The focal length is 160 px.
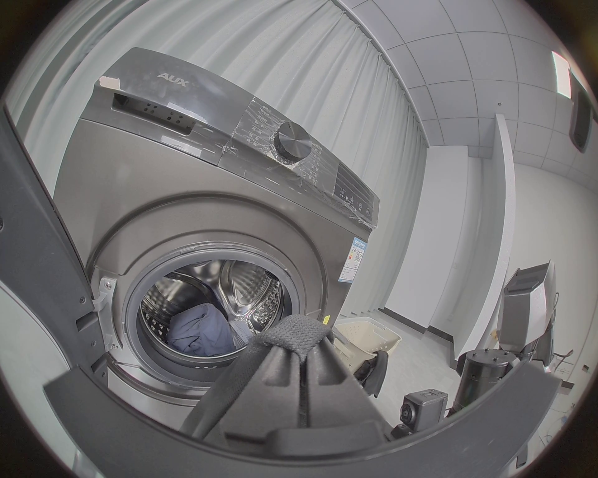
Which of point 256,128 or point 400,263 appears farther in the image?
point 400,263

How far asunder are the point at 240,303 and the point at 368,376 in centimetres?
56.2

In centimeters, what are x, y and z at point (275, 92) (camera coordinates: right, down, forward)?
(-12.4, -78.7, 67.9)

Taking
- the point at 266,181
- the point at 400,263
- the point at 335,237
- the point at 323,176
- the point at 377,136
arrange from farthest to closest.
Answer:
the point at 400,263 > the point at 377,136 > the point at 335,237 > the point at 323,176 > the point at 266,181

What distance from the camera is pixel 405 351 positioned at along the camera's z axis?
3.783ft

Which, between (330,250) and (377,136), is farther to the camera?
(377,136)

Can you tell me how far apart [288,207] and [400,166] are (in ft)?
6.269

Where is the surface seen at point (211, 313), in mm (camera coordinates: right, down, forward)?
(-250, 215, 404)

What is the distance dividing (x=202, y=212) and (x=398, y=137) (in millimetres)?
2075

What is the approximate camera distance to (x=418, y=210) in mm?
2092

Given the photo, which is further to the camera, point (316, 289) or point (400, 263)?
point (400, 263)

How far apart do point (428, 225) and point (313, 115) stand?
2.183 metres

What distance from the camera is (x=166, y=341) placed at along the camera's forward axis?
13.28 inches

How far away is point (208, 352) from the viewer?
0.321 metres

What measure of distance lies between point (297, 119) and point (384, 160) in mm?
980

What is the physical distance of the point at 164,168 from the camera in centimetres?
14.4

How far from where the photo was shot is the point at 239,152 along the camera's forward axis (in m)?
0.184

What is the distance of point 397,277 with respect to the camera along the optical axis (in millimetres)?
2128

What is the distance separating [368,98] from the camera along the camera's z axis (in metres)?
1.059

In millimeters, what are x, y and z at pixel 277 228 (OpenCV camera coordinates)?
(-33, -16, 256)

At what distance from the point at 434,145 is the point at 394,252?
83.68 inches

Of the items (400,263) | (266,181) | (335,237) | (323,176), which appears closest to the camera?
(266,181)

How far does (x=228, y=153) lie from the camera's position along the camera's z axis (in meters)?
0.178
